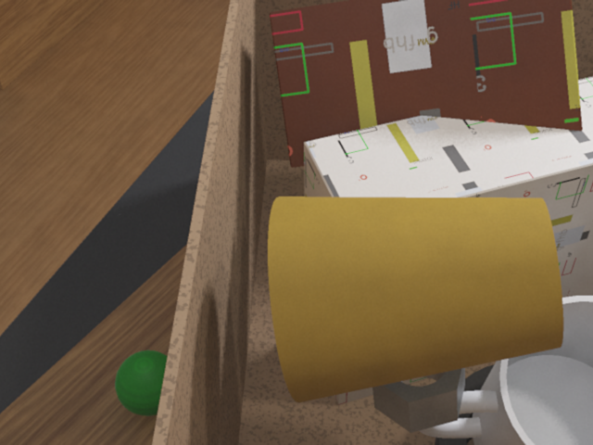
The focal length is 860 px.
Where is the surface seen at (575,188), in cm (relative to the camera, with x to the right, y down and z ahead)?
(14.9, -1.8, 45.5)

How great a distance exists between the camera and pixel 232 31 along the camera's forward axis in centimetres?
43.8

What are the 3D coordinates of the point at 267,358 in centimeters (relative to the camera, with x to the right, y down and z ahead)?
(-1.9, 8.9, 56.1)

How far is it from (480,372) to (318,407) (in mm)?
105

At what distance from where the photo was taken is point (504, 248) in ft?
1.090

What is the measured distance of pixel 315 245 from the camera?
0.339m

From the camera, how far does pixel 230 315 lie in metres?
0.457

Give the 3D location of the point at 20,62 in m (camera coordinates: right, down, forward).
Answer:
(-0.696, -0.404, 2.177)

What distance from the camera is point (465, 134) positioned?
1.512 feet

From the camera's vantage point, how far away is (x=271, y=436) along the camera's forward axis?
0.522 m

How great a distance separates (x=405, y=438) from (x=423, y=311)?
0.698 feet

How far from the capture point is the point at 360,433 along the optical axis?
1.716 ft

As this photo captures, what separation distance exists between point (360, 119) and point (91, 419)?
25.0 centimetres

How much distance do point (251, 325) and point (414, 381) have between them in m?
0.115

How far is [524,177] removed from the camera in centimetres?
43.8

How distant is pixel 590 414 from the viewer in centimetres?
45.6
